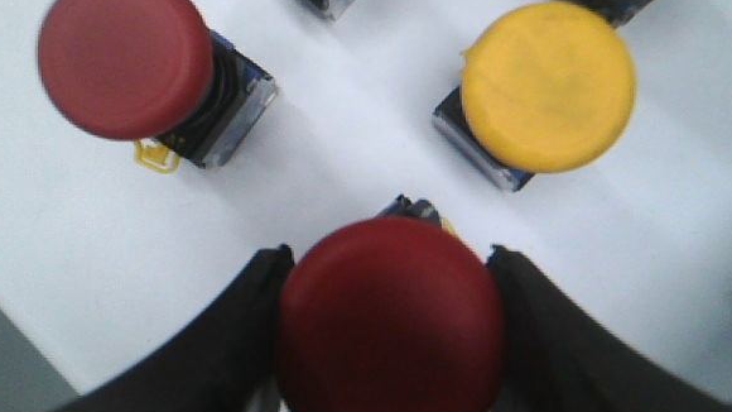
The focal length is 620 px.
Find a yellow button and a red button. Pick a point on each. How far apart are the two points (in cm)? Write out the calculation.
Yellow button: pixel (548, 71), depth ≈ 13.7 cm
Red button: pixel (125, 61), depth ≈ 13.7 cm
Difference in the image plane ≈ 9.3 cm
Depth difference = 13.7 - 13.7 = 0.0 cm
Total distance = √(difference in the image plane² + depth difference²) = √(9.3² + 0.0²) = 9.3 cm
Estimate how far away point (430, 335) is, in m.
0.099
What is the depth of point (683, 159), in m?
0.210
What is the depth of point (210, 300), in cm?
20.8
